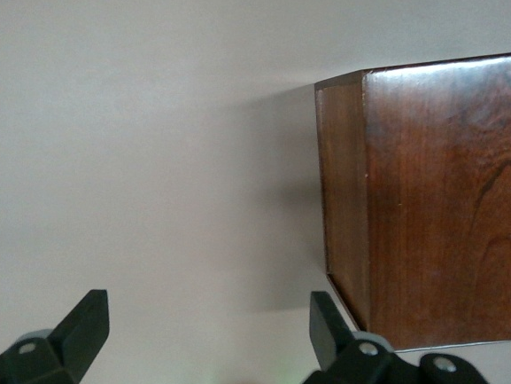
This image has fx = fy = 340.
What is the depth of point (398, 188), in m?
0.38
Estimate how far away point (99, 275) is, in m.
0.64
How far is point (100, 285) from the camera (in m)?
0.64
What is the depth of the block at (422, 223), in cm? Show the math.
Actual size ≈ 33.7 cm
Edges: (412, 64), (431, 345)
Size in pixels = √((431 - 412)² + (345 - 64)²) = 282 px
Distance = focal length × actual size / size in pixels = 340 × 33.7 / 282 = 40.6 cm
